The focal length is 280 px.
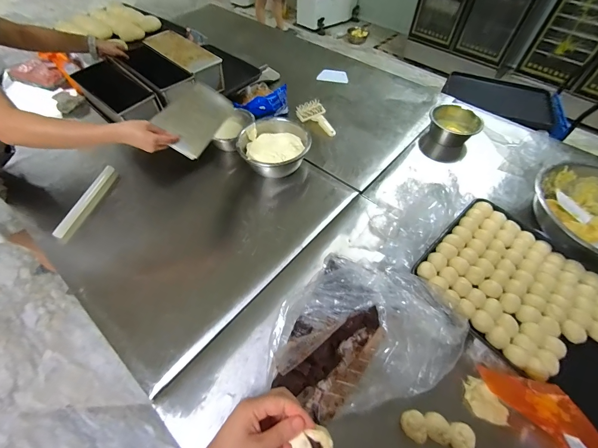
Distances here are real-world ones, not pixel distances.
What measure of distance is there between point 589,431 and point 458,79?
1.93 meters

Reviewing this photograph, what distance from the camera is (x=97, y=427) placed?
1.24 metres

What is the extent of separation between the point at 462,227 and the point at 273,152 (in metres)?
0.66

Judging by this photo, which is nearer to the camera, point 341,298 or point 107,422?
point 341,298

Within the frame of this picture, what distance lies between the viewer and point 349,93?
1.35 meters

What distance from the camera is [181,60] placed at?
3.477ft

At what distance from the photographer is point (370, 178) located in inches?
39.85

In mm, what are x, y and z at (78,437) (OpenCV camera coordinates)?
(-948, 919, 1215)

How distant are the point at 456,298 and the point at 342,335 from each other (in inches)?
11.81

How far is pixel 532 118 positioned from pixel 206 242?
6.194ft

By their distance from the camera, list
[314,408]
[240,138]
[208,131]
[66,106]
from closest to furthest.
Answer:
[314,408], [208,131], [240,138], [66,106]

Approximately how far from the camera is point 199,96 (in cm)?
86.7

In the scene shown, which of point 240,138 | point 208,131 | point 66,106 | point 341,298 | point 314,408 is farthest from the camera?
point 66,106

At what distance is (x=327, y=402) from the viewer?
1.976 feet

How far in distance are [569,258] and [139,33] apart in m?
1.94

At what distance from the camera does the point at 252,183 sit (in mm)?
1140

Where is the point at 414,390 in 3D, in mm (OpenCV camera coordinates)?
(249, 360, 611)

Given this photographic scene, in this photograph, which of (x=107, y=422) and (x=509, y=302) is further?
(x=107, y=422)

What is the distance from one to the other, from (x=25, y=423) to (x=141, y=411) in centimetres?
48.2

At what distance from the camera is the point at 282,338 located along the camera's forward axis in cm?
67.6

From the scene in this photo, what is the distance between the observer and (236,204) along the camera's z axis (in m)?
1.11

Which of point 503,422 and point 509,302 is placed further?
point 509,302

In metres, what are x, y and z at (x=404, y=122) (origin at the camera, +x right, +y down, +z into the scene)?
(0.449, -0.434, 1.206)
